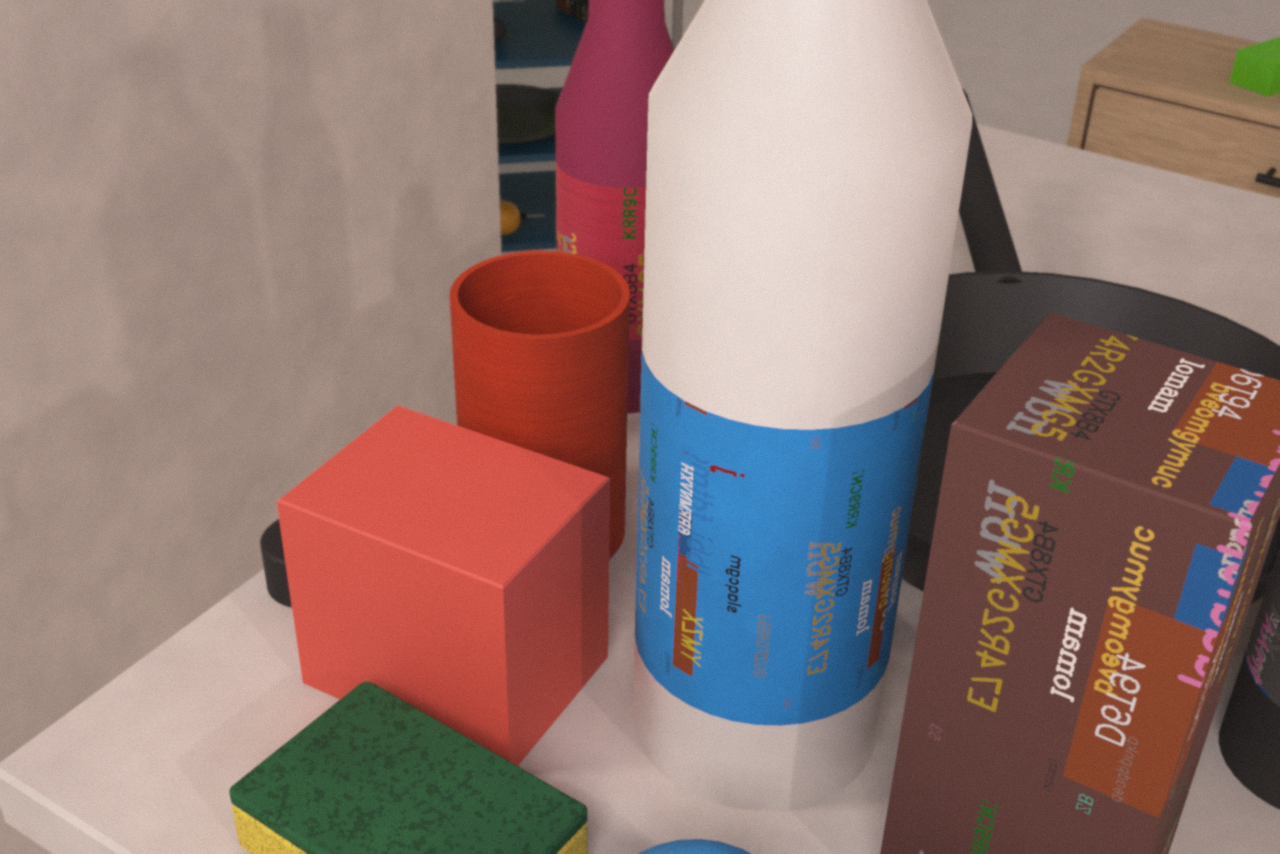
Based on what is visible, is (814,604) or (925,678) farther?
(814,604)

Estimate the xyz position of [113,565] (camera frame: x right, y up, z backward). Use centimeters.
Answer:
(-36.3, -9.5, -103.4)

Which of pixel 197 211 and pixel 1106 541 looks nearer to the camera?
pixel 1106 541

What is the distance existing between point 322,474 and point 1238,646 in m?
0.351

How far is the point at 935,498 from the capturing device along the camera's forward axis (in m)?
0.645

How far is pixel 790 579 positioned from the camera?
0.448m

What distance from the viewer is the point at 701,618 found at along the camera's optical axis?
0.466m

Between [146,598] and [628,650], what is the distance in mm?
615

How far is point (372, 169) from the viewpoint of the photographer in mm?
1131

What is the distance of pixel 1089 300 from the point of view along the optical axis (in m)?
0.724

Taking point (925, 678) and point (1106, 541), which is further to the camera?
point (925, 678)

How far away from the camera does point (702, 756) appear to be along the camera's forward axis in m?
0.497

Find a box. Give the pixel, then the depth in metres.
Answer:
[451, 577], 0.477 metres

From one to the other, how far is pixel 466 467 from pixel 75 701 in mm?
648

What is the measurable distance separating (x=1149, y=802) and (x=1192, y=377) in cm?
11.3

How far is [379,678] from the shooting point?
20.61 inches

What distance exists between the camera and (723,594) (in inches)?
17.95

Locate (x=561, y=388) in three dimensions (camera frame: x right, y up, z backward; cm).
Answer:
(-2.9, 1.4, -55.0)
